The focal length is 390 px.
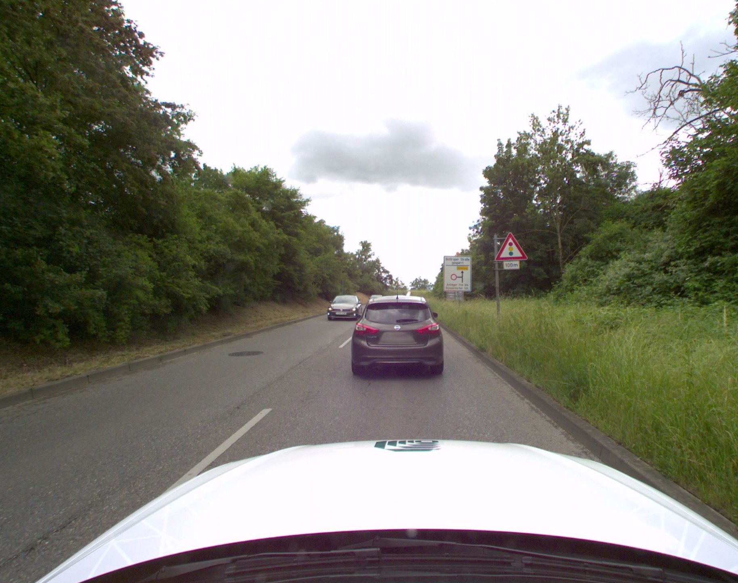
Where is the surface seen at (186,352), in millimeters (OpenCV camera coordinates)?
(-4541, 1530, 10287)

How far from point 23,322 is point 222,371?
4.26 metres

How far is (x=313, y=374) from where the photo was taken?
7620 mm

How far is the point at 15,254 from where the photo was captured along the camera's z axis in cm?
881

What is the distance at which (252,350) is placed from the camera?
11.1m

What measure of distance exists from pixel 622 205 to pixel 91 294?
34.4 meters

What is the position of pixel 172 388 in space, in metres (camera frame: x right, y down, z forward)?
(-3.22, 1.58, 6.81)

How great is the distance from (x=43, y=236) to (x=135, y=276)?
6.16ft

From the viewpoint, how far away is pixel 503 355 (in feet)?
25.1

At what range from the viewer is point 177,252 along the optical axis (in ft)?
39.5

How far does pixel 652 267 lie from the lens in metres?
14.3

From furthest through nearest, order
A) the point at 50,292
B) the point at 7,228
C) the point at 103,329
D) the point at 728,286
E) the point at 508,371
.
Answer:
the point at 728,286, the point at 103,329, the point at 50,292, the point at 7,228, the point at 508,371

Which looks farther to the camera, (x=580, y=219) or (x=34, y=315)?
(x=580, y=219)

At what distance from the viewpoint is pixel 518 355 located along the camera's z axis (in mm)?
6765

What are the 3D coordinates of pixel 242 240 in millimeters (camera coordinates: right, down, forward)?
(-4873, -1947, 15782)

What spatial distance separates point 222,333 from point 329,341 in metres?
4.10

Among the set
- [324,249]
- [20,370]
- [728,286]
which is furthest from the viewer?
[324,249]

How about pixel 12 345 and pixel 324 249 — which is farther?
pixel 324 249

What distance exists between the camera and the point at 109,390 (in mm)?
6630

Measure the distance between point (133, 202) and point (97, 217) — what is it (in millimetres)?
2170

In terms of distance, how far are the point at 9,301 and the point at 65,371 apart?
2589 millimetres

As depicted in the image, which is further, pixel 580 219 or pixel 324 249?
pixel 324 249

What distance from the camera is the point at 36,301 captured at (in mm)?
8703
